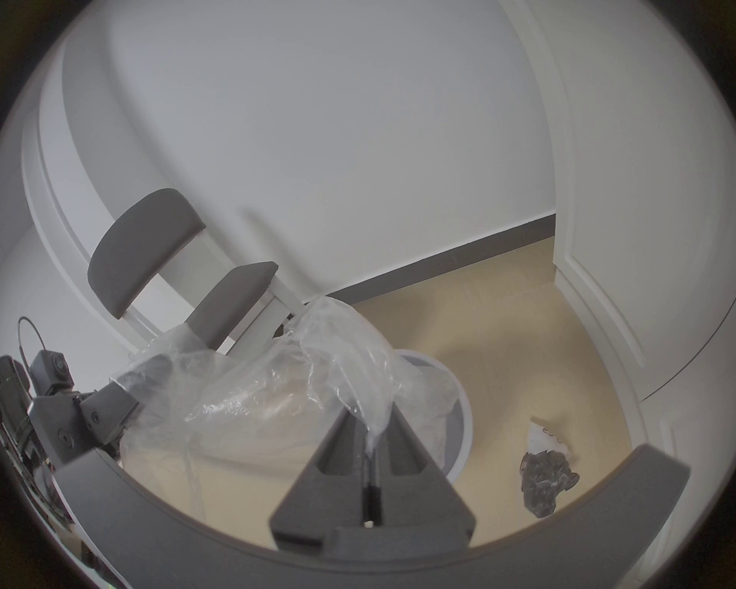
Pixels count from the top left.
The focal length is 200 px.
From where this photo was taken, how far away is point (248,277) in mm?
312 mm

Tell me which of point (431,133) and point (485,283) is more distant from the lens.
point (485,283)

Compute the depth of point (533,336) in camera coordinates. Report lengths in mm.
403 mm

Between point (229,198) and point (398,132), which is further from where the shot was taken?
point (229,198)

